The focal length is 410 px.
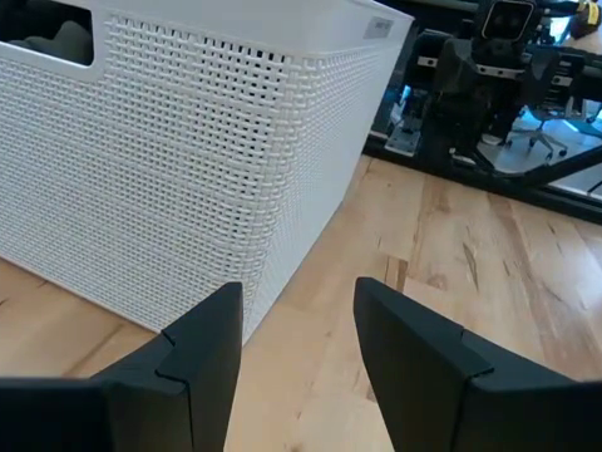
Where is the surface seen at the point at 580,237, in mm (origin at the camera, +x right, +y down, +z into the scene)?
(354, 15, 547)

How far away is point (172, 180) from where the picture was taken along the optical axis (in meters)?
0.200

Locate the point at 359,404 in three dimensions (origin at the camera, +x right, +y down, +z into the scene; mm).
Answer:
(36, 111, 254)

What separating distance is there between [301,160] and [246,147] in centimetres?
3.6

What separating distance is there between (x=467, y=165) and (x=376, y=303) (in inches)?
23.79

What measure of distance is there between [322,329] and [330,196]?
0.124 meters

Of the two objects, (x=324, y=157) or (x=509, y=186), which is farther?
(x=509, y=186)

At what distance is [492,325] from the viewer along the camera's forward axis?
351 mm

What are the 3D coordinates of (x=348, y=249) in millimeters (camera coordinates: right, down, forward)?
(45, 23, 406)

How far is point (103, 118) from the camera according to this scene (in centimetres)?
19.5

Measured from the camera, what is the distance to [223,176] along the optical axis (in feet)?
0.628

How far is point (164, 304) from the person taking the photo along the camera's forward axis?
9.69 inches

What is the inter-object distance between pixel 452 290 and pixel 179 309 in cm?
25.4

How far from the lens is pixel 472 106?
0.632 meters

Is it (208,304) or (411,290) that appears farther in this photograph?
(411,290)

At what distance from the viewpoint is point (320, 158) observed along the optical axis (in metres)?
0.255

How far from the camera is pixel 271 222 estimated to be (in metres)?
0.209

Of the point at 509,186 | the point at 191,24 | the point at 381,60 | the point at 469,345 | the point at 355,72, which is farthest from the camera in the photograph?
the point at 509,186

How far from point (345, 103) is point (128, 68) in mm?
134

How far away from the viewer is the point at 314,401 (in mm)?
249

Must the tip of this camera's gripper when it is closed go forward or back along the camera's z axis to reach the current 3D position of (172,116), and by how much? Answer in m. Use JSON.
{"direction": "forward", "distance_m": 0.072}

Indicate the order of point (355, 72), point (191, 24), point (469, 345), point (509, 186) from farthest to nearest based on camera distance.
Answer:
point (509, 186) > point (355, 72) > point (191, 24) > point (469, 345)

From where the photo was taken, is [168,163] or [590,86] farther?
[590,86]

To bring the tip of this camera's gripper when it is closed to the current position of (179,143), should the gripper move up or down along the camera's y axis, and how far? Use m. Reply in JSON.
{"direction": "up", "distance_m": 0.059}

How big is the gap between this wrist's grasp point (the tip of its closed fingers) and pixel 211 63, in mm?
111

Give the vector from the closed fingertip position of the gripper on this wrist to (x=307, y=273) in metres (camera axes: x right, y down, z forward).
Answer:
(0.005, 0.021, 0.249)

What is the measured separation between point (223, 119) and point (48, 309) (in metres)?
0.192
